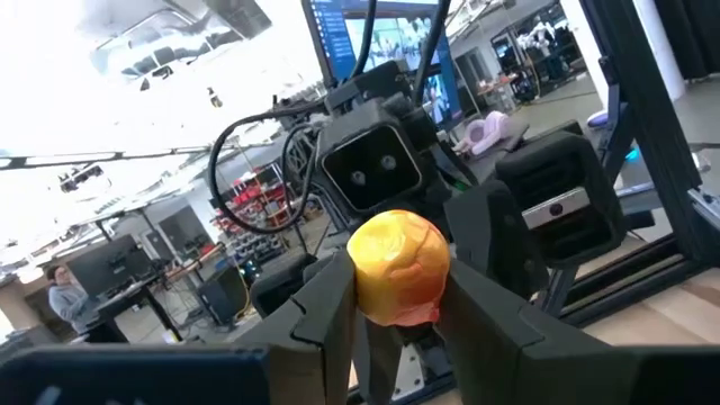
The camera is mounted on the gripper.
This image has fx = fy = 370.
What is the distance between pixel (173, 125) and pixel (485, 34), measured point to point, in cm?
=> The distance is about 406.6 cm.
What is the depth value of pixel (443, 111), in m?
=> Looks like 1.151 m.
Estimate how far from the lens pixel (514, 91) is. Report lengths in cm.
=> Roughly 478.6 cm.
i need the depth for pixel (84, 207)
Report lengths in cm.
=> Looks like 411.6 cm.
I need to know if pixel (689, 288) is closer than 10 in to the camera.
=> No.
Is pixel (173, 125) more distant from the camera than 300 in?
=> No.
